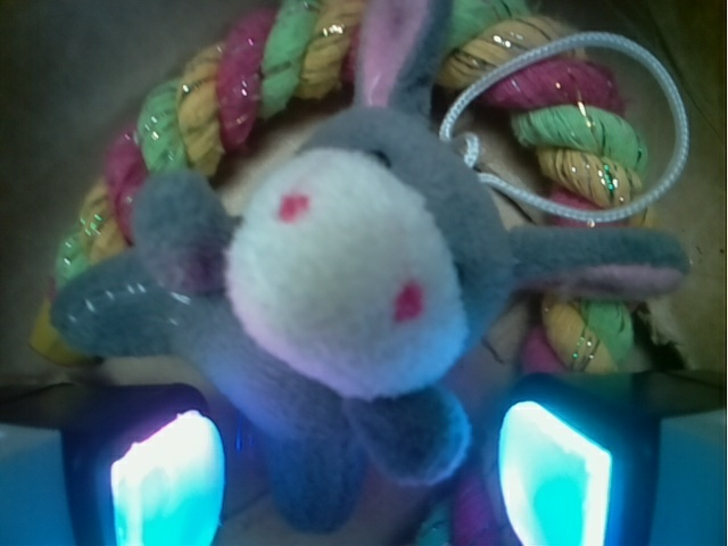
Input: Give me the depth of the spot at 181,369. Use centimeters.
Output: 7.7 cm.
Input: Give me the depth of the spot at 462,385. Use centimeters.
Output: 7.6 cm.
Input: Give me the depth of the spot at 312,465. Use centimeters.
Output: 5.7 cm.
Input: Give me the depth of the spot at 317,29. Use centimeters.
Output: 6.8 cm.
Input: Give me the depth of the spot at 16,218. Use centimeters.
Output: 7.3 cm.
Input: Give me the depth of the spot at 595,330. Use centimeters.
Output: 6.6 cm.
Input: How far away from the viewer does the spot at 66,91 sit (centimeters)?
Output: 6.8 cm.
